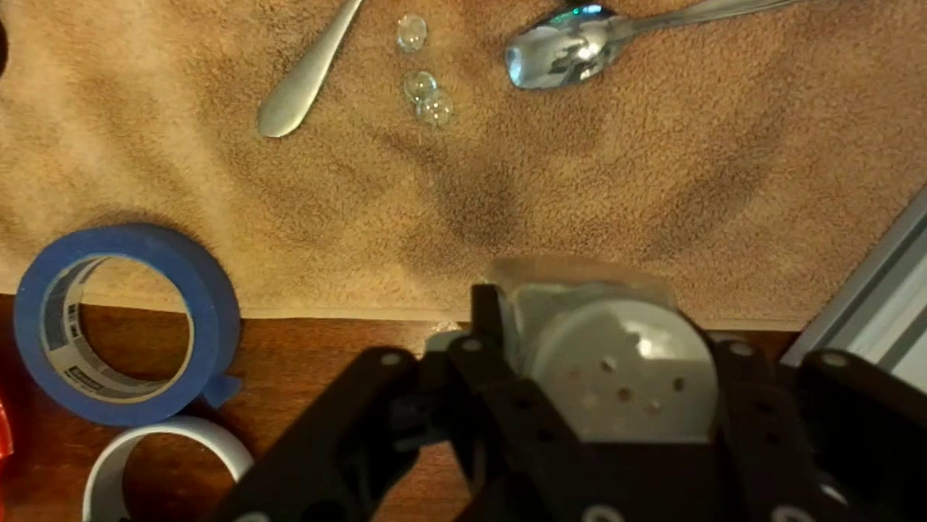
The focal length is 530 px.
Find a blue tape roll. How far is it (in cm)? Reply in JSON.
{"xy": [114, 399], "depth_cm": 28.3}
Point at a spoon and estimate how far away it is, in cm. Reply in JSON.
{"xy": [571, 44], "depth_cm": 28.2}
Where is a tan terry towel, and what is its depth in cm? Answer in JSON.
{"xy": [719, 169], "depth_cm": 29.1}
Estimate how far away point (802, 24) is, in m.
0.283
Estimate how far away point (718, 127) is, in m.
0.289
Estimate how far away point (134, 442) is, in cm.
30.2
